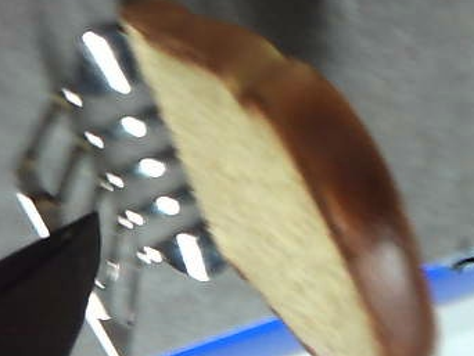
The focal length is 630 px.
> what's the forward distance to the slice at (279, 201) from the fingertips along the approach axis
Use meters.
0.035m
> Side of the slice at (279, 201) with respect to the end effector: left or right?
left
